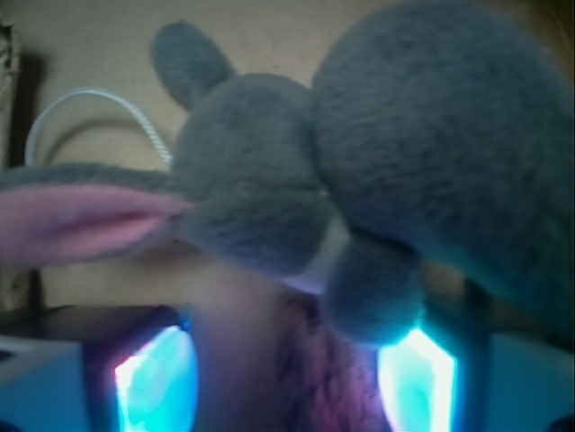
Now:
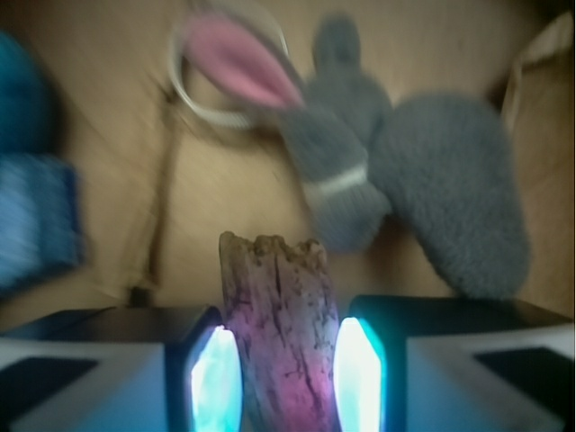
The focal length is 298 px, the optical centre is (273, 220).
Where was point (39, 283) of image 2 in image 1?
out of view
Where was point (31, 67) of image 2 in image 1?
out of view
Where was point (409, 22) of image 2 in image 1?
out of view
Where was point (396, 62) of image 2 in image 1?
[300, 38]
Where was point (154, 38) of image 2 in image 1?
out of view
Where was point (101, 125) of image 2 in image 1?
out of view
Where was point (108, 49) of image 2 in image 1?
out of view
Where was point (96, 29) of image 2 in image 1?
out of view
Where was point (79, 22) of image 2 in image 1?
out of view
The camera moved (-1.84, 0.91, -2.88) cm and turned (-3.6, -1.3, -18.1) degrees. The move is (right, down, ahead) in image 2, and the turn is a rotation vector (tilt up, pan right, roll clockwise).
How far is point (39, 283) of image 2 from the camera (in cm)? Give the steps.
In image 1: out of view, so can't triangulate
Estimated depth ≈ 8.2 cm
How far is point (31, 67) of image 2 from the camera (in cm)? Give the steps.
In image 1: out of view, so can't triangulate
Estimated depth ≈ 6.8 cm
